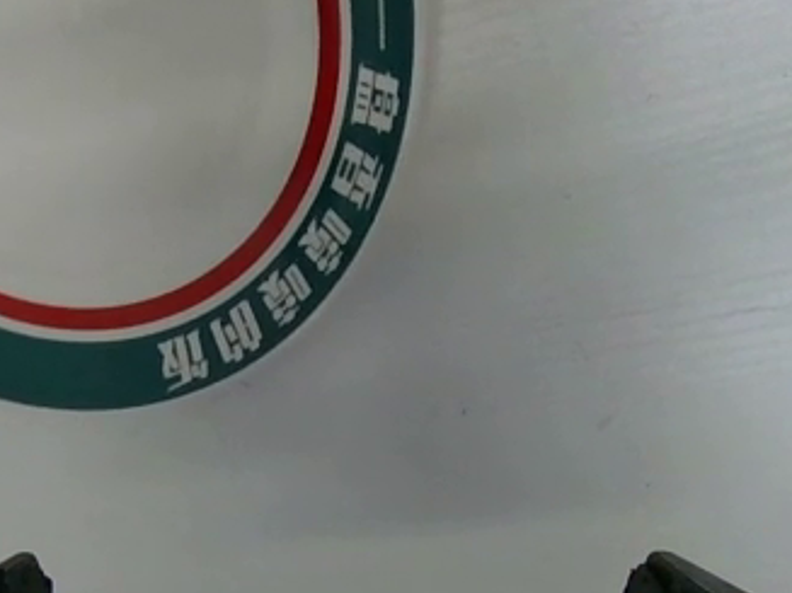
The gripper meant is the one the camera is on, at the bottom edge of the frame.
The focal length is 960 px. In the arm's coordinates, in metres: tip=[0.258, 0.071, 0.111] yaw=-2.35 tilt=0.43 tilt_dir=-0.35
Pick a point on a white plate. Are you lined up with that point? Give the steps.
White plate: at (54, 100)
Going straight down, the gripper lands at: (426, 311)
Error right in the picture ~ -0.099 m
Error up in the picture ~ 0.054 m
Picture right, in the arm's axes = (cos(yaw), sin(yaw)) = (cos(-2.35), sin(-2.35)) = (-0.703, -0.711)
Picture up, in the arm's axes = (-sin(yaw), cos(yaw)) = (0.711, -0.703)
Move = error right * picture right + error up * picture up = -0.099 * (-0.703, -0.711) + 0.054 * (0.711, -0.703) = (0.108, 0.032) m
Target = tip + move = (0.258, 0.071) + (0.108, 0.032) = (0.366, 0.103) m
Distance to move = sqrt(0.108**2 + 0.032**2) = 0.113 m
Lined up (within 0.02 m)? 0.113 >= 0.02, so no
